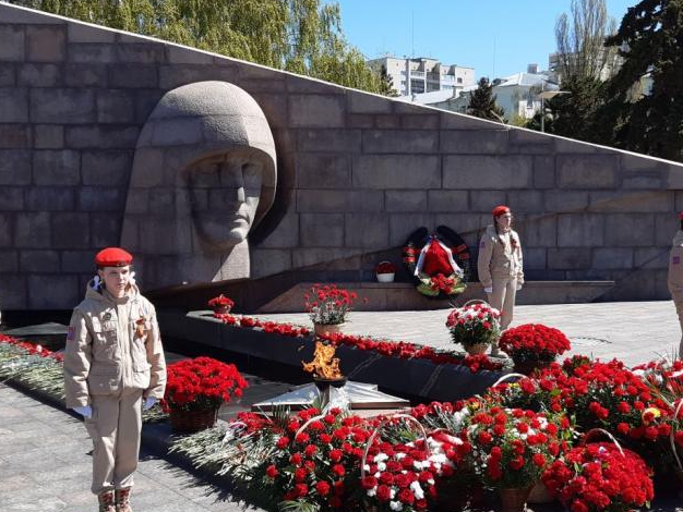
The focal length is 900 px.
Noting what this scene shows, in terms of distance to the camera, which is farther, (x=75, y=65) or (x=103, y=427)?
(x=75, y=65)

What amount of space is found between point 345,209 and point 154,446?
8907mm

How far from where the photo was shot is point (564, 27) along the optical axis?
189ft

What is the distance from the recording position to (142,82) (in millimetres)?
15255

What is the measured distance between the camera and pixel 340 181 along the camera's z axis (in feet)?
51.6

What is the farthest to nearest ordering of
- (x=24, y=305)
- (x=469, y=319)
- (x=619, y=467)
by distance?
(x=24, y=305) → (x=469, y=319) → (x=619, y=467)

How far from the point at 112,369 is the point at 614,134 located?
28527 millimetres

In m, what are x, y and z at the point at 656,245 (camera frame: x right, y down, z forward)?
(5.75, -0.19, 16.33)

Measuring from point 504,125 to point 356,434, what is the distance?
38.1 feet

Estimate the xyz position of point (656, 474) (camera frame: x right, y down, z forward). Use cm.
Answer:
(208, 144, 591)

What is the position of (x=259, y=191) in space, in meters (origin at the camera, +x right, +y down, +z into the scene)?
(-1.32, -1.05, 14.62)

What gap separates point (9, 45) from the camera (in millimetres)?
15225

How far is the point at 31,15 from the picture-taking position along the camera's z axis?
49.8 ft

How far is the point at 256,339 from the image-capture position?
12.1 m

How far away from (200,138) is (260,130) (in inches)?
38.5

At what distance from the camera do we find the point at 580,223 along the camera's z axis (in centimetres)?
1622

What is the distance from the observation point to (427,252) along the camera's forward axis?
1564cm

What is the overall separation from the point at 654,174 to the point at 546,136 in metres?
2.15

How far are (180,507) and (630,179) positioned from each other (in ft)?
40.6

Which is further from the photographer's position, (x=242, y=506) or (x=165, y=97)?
(x=165, y=97)

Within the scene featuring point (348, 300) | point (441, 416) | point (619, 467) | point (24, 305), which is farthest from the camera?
point (24, 305)

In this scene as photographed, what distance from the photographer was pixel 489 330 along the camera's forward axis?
9.80m

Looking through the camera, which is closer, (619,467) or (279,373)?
(619,467)
